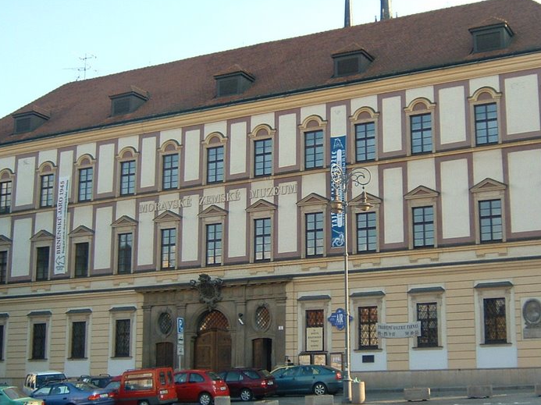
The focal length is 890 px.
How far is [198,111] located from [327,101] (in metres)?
7.88

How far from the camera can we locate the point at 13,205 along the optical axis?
2188 inches

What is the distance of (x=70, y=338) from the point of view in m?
51.6

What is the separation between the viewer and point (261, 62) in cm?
5356

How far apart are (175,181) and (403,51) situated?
47.4 ft

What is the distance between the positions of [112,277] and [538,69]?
25.6 m

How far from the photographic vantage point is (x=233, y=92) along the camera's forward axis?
1985 inches

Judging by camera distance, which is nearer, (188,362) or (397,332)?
(397,332)

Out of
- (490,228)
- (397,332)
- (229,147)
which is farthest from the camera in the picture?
(229,147)

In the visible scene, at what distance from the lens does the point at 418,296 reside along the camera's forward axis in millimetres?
42106

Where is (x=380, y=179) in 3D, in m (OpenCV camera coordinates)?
(5.47, -1.12, 44.24)

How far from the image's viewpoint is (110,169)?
52580 millimetres

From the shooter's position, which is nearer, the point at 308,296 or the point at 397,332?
the point at 397,332

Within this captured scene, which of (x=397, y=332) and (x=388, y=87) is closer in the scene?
(x=397, y=332)

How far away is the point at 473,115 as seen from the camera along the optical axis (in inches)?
1678

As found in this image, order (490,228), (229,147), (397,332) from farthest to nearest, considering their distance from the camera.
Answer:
(229,147), (490,228), (397,332)

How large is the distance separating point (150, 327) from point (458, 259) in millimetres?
17607

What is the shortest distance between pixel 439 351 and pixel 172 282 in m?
15.4

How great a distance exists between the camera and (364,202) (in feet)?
109

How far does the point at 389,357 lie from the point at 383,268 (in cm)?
424

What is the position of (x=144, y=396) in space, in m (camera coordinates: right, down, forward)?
(-5.07, 7.81, 35.84)

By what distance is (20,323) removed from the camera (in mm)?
53341

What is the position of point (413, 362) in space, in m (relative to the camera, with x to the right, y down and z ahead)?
(6.74, 7.54, 41.78)
